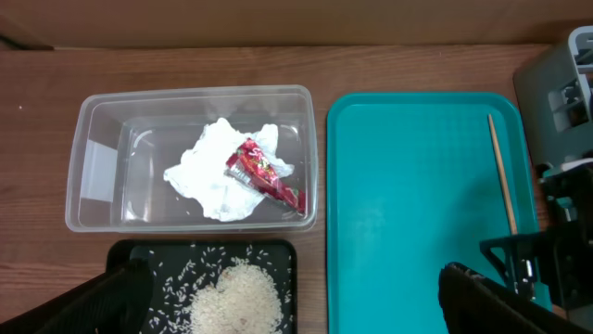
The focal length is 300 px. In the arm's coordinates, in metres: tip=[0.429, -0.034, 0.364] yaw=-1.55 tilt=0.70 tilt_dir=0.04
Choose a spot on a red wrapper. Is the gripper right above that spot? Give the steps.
Red wrapper: pixel (250, 170)
Spot straight below the gripper: (300, 248)
Gap right in the picture ≈ -0.072 m
Gap up in the picture ≈ 0.109 m
Picture right, in the arm's axes = (cos(yaw), sin(yaw)) = (cos(-1.55), sin(-1.55)) = (0.021, -1.000)
Picture up, in the arm's axes = (-sin(yaw), cos(yaw)) = (1.000, 0.021)
Move = gap right × picture right + gap up × picture up = -0.072 × (0.021, -1.000) + 0.109 × (1.000, 0.021) = (0.107, 0.074) m
New position = tip + move = (0.429, -0.034) + (0.107, 0.074) = (0.536, 0.040) m
Length of the move = √(0.107² + 0.074²) = 0.130 m
Lined up (within 0.02 m)? 0.130 ≥ 0.02, so no
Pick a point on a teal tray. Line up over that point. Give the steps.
Teal tray: pixel (417, 202)
Spot straight below the gripper: (300, 248)
Gap right in the picture ≈ 0.179 m
Gap up in the picture ≈ 0.070 m
Picture right, in the arm's axes = (cos(yaw), sin(yaw)) = (cos(-1.55), sin(-1.55)) = (0.021, -1.000)
Picture up, in the arm's axes = (-sin(yaw), cos(yaw)) = (1.000, 0.021)
Move = gap right × picture right + gap up × picture up = 0.179 × (0.021, -1.000) + 0.070 × (1.000, 0.021) = (0.074, -0.178) m
New position = tip + move = (0.429, -0.034) + (0.074, -0.178) = (0.503, -0.212) m
Length of the move = √(0.074² + (-0.178)²) = 0.193 m
Lined up to begin with (within 0.02 m)? 0.193 ≥ 0.02, so no
